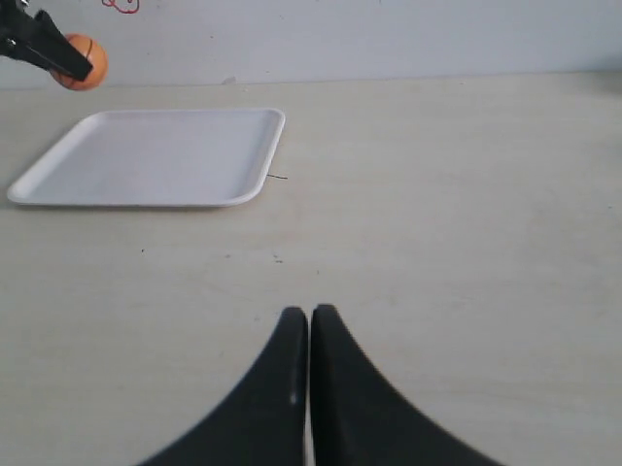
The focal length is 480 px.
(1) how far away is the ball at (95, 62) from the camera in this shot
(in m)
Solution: About 0.449m
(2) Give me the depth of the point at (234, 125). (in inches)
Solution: About 22.3in
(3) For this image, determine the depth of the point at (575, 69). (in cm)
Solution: About 61.9cm
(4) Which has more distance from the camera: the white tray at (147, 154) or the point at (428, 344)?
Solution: The white tray at (147, 154)
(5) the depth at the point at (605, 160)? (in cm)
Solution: About 45.0cm
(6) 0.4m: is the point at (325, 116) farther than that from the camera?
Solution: Yes
